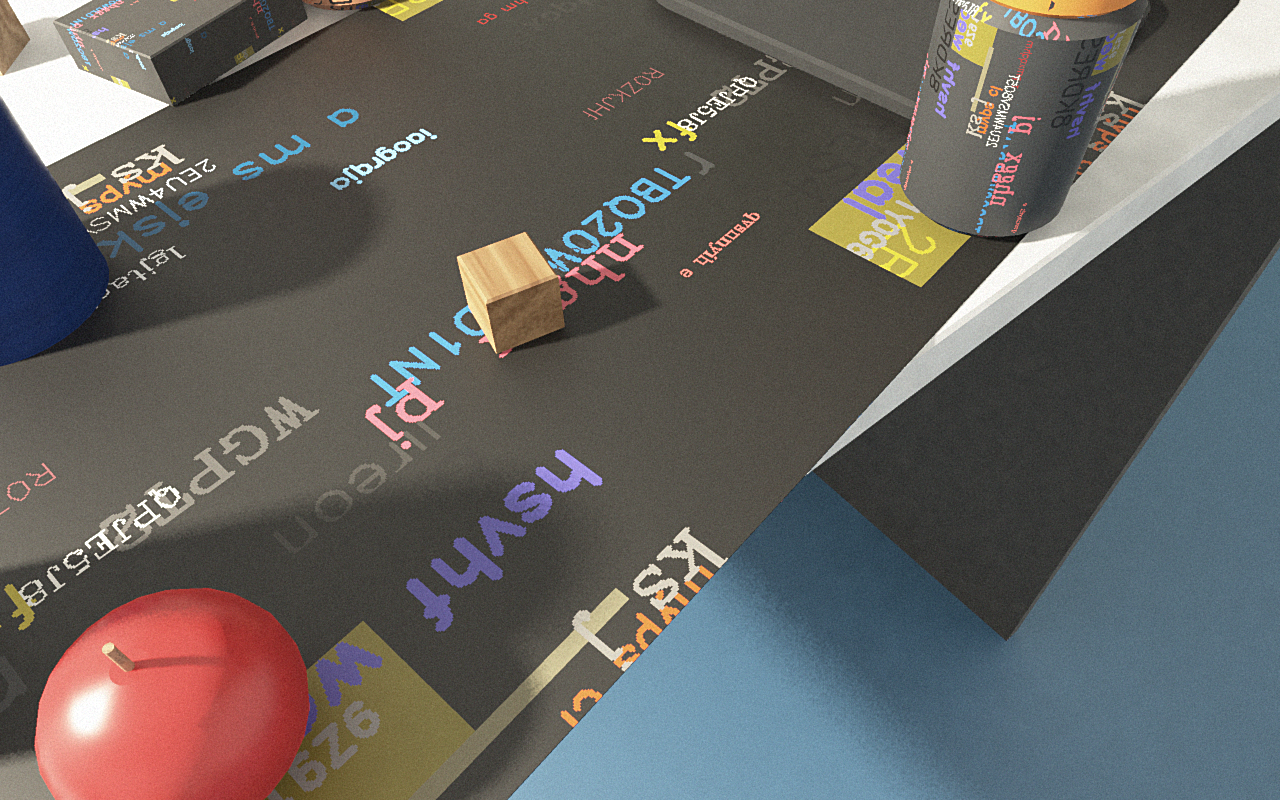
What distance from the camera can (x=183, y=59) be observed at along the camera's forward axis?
0.441 m

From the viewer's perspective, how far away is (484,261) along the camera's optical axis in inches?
13.05

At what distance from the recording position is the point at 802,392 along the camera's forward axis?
0.326 meters

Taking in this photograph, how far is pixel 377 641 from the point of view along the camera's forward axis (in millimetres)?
270

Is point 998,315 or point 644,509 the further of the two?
point 998,315

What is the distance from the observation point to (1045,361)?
849 mm

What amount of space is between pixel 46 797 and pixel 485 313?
19.0 cm

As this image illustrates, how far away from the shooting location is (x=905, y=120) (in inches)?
16.77

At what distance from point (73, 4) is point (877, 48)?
0.440 m

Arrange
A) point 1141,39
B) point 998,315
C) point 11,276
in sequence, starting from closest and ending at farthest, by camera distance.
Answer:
point 11,276 → point 998,315 → point 1141,39

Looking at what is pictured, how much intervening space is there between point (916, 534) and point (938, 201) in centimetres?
87.3

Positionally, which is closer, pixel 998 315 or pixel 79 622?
pixel 79 622

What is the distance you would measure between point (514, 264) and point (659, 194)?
9.4 cm

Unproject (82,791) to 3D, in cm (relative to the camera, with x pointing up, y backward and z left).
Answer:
(-8.6, -20.2, 12.2)

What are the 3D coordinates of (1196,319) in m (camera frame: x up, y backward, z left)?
(0.062, -0.706, -0.428)

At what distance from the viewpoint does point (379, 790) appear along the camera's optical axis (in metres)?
0.244

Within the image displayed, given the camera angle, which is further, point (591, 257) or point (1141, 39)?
point (1141, 39)

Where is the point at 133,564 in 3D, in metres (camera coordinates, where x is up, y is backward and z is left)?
(-0.052, -0.289, 0.159)

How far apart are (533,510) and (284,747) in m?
0.103

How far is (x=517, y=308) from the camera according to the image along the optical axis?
1.076 feet

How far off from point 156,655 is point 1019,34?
0.310 meters

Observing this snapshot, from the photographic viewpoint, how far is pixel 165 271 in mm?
373

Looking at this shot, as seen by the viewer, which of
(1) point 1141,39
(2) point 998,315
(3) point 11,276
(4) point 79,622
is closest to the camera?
(4) point 79,622
